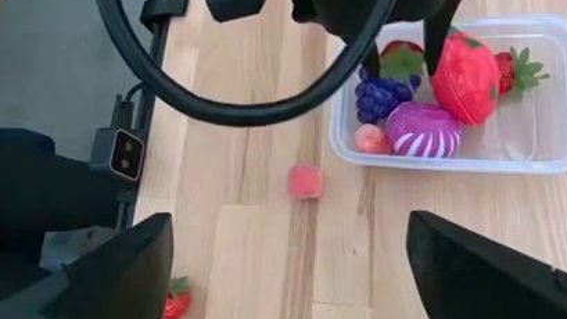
Prompt: Let me know the depth of point x=244, y=228. [centimeters] Round it. Tell me briefly.
Response: In camera coordinates, point x=244, y=228 has a depth of 41 centimeters.

Prompt: Point x=154, y=47 is how far from the camera (centimeters)? Round it. Tell me briefly.
Response: Along the camera's viewing axis, point x=154, y=47 is 50 centimeters out.

Prompt: Which object lies further away from the lens, point x=72, y=32 or point x=454, y=187? Tell me briefly.
Response: Between point x=72, y=32 and point x=454, y=187, the one lying at greater depth is point x=72, y=32.

Prompt: how far point x=244, y=228 from point x=454, y=187
[centimeters] Round it. Tell me briefly.
Response: The distance separating point x=244, y=228 and point x=454, y=187 is roughly 18 centimeters.

Prompt: Identify the one closer to the camera: point x=81, y=3 or point x=431, y=22. Tell me briefly.
Response: Comparing how far point x=81, y=3 and point x=431, y=22 are from the camera, the nearer is point x=431, y=22.

Prompt: How far off is point x=86, y=233 from whoever took this picture (centimeters)? Round it. Tell me briefly.
Response: The z-distance from the camera to point x=86, y=233 is 130 centimeters.

Prompt: Estimate the distance that separates point x=86, y=233 and point x=431, y=22. [centimeters] Round it. Tell me briefly.
Response: In the real scene, point x=86, y=233 and point x=431, y=22 are separated by 129 centimeters, point to point.

